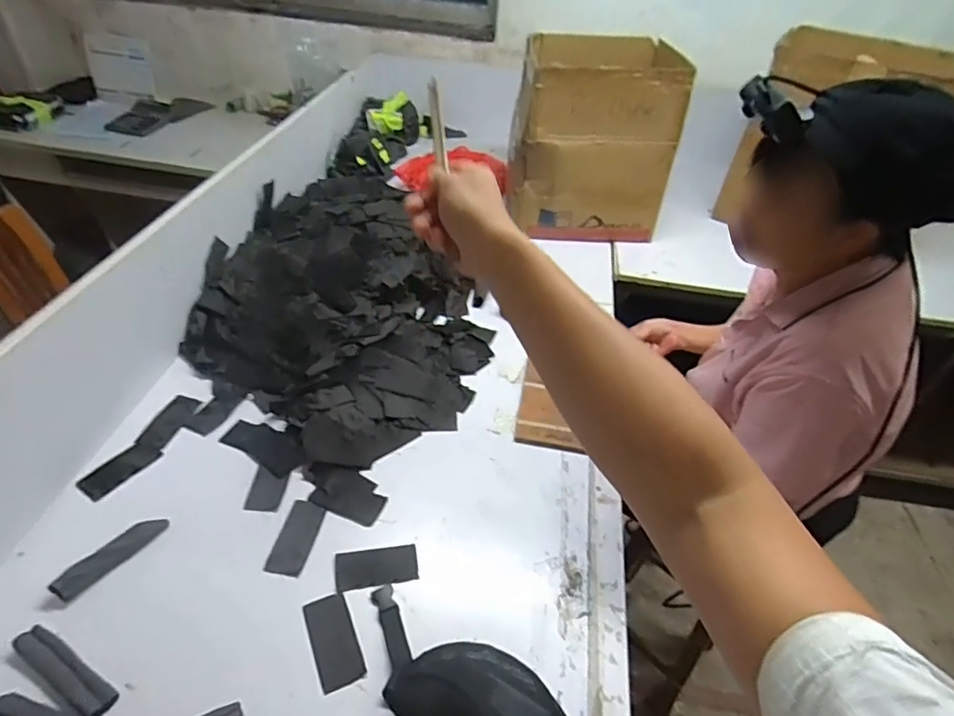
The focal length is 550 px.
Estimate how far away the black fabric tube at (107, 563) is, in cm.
77.5
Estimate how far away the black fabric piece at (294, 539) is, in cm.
82.9
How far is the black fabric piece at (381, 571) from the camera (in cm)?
80.5
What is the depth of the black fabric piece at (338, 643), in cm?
72.7
